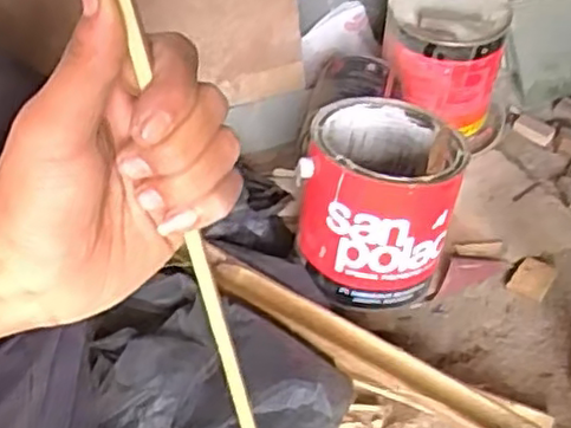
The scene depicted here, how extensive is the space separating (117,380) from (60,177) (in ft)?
1.217

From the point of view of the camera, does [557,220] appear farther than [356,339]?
Yes

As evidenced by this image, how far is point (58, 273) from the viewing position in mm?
286

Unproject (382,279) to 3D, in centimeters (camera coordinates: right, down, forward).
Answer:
(9.4, 6.3, 72.3)

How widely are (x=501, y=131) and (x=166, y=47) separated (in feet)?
2.586

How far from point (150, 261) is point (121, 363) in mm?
317

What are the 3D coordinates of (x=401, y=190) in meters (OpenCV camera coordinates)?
(0.103, -0.020, 0.666)

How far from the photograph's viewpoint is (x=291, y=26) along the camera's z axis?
942 mm

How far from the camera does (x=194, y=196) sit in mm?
291

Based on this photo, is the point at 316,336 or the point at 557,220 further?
the point at 557,220

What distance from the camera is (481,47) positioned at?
0.882m

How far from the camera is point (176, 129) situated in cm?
27.1

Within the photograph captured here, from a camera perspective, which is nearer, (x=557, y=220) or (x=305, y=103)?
(x=557, y=220)

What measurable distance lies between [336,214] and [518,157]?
14.57 inches

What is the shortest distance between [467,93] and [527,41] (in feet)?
0.504

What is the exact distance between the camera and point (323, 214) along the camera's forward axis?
2.322 feet

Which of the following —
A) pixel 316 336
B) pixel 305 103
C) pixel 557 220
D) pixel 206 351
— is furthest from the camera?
pixel 305 103

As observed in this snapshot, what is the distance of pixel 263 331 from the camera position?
0.648 meters

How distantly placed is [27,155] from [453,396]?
1.568ft

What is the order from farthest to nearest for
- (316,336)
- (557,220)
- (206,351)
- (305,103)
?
(305,103) > (557,220) > (316,336) > (206,351)

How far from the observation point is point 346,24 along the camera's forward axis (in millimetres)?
1069

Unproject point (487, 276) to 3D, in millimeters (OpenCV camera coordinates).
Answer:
(221, 68, 811)

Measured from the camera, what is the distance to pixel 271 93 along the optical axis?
974 mm
